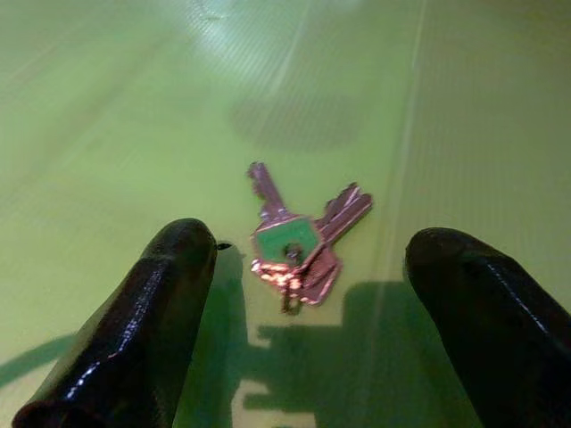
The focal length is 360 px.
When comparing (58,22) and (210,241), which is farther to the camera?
(58,22)

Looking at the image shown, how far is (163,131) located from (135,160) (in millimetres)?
19

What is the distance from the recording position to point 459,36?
0.657 feet

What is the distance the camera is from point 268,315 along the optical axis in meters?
0.106

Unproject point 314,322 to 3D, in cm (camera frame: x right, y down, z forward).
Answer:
(0.8, 3.2, 10.4)

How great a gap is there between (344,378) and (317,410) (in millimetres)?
11

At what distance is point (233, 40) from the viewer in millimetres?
196

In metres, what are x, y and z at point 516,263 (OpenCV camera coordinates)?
(0.047, 0.011, 0.074)

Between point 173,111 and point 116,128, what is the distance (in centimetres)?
2.5

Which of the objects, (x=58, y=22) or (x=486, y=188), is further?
(x=58, y=22)

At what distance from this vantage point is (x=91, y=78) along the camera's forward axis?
0.574ft

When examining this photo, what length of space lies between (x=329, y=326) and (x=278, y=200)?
0.047 metres

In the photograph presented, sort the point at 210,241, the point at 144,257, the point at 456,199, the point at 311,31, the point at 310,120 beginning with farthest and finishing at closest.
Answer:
1. the point at 311,31
2. the point at 310,120
3. the point at 456,199
4. the point at 210,241
5. the point at 144,257

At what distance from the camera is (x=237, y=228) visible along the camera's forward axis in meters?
0.122

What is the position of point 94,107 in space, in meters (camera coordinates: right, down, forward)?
(-0.086, -0.047, 0.161)

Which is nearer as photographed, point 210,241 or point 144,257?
point 144,257

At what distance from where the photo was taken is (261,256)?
113 mm

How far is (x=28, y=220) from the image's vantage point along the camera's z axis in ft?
0.407

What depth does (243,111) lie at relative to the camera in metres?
0.161

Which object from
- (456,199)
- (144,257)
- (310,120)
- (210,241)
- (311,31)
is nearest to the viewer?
(144,257)

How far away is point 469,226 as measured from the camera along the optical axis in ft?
0.407

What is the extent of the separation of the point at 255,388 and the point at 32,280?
76 millimetres

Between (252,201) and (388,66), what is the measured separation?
0.356 feet
